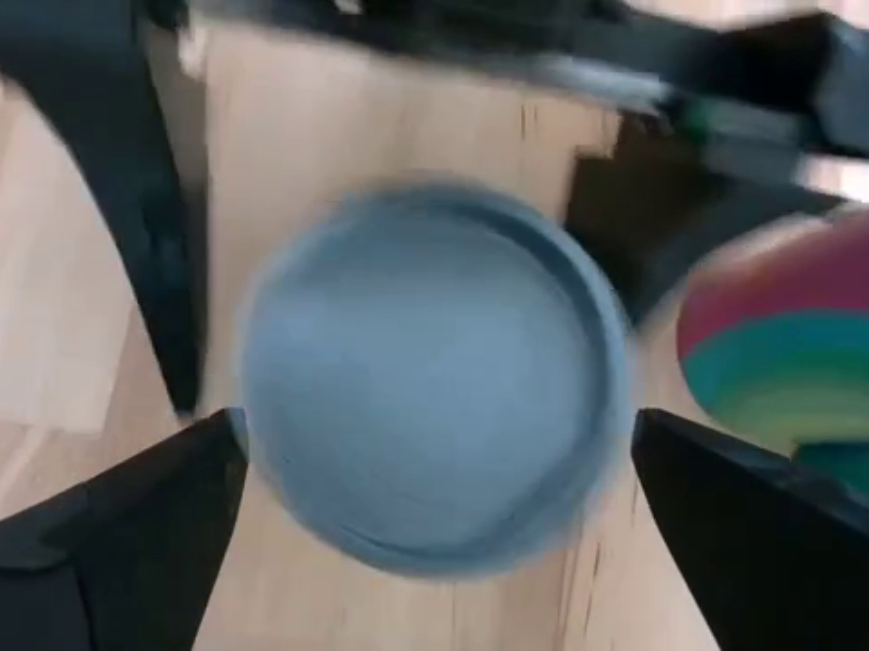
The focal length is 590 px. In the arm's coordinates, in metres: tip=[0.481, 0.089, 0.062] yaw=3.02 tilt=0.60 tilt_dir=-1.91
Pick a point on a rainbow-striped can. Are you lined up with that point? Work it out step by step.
Rainbow-striped can: at (844, 344)
Where the gripper would land if lowered vertically: (450, 429)
Error right in the image ≈ 0.096 m
Error up in the image ≈ 0.022 m
Image right, in the arm's axes = (cos(yaw), sin(yaw)) = (cos(3.02), sin(3.02)) = (-0.993, 0.121)
Image up, in the arm's axes = (-sin(yaw), cos(yaw)) = (-0.121, -0.993)
Move = error right × image right + error up × image up = 0.096 × (-0.993, 0.121) + 0.022 × (-0.121, -0.993) = (-0.098, -0.010) m
Target = tip + move = (0.481, 0.089) + (-0.098, -0.010) = (0.383, 0.079) m
Distance to move = √((-0.098)² + (-0.010)²) = 0.099 m
Lined up (within 0.02 m)? 0.099 ≥ 0.02, so no
